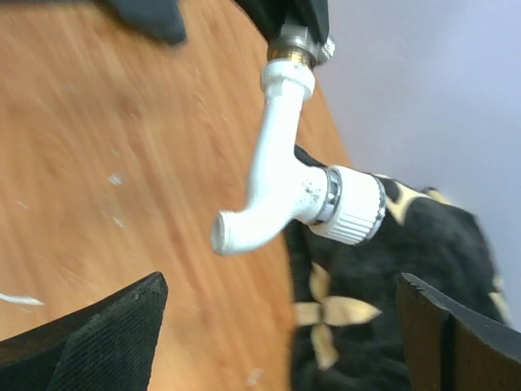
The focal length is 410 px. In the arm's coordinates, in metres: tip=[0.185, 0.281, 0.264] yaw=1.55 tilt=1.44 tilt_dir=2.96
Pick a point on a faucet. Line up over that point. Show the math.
Faucet: at (331, 197)
Spot straight below the gripper: (17, 361)
Gap right in the picture ~ 0.037 m
Gap up in the picture ~ 0.055 m
Picture right, in the arm's axes = (cos(yaw), sin(yaw)) = (cos(1.55), sin(1.55)) = (0.021, 1.000)
Picture up, in the arm's axes = (-sin(yaw), cos(yaw)) = (-1.000, 0.021)
Move = gap right * picture right + gap up * picture up = 0.037 * (0.021, 1.000) + 0.055 * (-1.000, 0.021) = (-0.054, 0.038) m
Goal = tip + move = (0.185, 0.281) + (-0.054, 0.038) = (0.131, 0.319) m
Length of the move = sqrt((-0.054)**2 + 0.038**2) = 0.066 m
Lined up before moving (within 0.02 m)? 0.066 >= 0.02, so no
